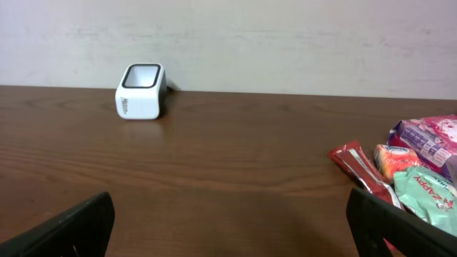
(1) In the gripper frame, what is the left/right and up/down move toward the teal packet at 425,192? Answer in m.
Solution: 0.229 to the right, 0.107 down
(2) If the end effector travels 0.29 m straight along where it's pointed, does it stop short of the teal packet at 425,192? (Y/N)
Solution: N
